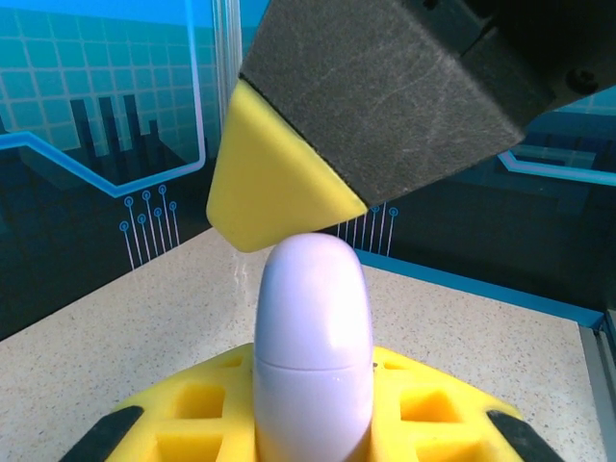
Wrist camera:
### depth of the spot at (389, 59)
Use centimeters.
6.5 cm.

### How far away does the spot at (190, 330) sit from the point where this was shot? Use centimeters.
53.1 cm.

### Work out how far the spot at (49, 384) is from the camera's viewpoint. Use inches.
17.3 in.

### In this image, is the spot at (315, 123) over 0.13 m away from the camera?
Nope.

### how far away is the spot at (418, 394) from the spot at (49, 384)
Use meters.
0.517 m.

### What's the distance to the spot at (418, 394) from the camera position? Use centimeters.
6.6 cm.

